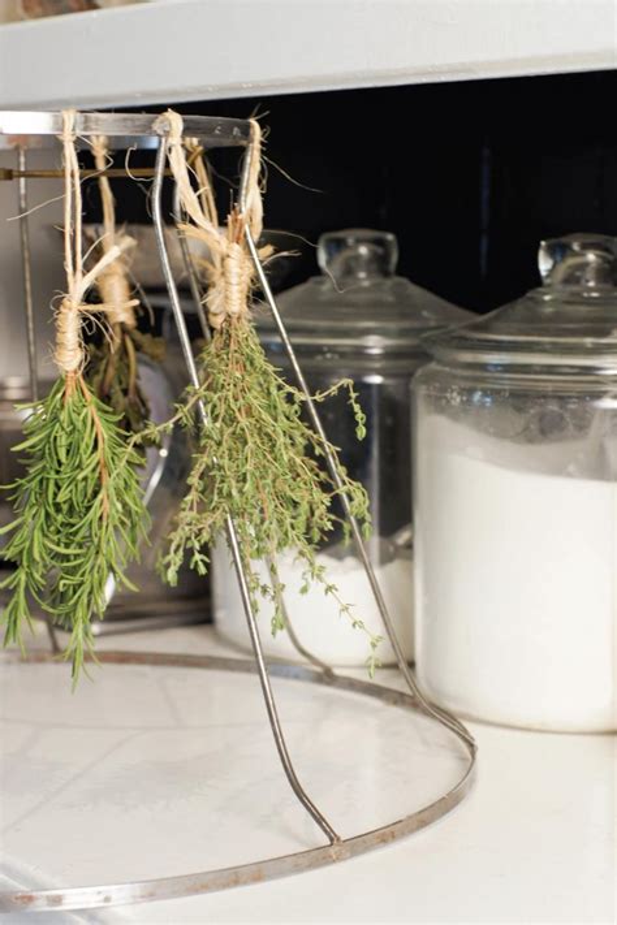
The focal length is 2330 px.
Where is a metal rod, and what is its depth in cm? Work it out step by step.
Location: (231, 523)
Edge pixels: (163, 138), (329, 841)
Apparent size = sqrt((329 - 163)**2 + (841 - 138)**2) = 722 px
Physical size ~ 30.7 cm
Distance = focal length * physical size / apparent size = 2330 * 30.7 / 722 = 99.1 cm
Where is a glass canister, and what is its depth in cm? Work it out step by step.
Location: (380, 370)
Edge pixels: (326, 658), (372, 233)
Apparent size = sqrt((372 - 326)**2 + (658 - 233)**2) = 427 px
Physical size ~ 23.4 cm
Distance = focal length * physical size / apparent size = 2330 * 23.4 / 427 = 127.7 cm
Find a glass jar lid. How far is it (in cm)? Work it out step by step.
Location: (358, 299)
Edge pixels: (259, 312), (467, 312)
Apparent size = 467 - 259 = 208 px
Physical size ~ 11.5 cm
Distance = focal length * physical size / apparent size = 2330 * 11.5 / 208 = 128.8 cm
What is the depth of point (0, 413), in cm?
151.0
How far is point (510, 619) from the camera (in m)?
1.136
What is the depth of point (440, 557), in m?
1.176
